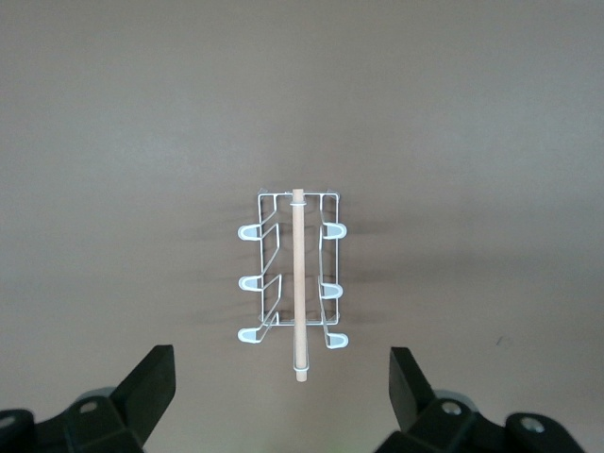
From the tips of the fingers, how far forward along the approach axis is the wooden rod, in centimeters? Tell me briefly. -> It's 28.0 centimetres.
In gripper terms, how much left/right and up/down until the tool tip points at the wooden rod, in centimeters? Reply in plain English. -> Needs 0.2 centimetres right and 8.3 centimetres up to point at the wooden rod.
